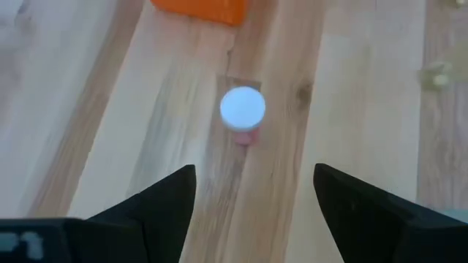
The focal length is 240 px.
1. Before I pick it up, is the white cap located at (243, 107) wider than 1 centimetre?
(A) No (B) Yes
(B)
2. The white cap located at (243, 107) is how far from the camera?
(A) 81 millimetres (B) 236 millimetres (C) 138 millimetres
(C)
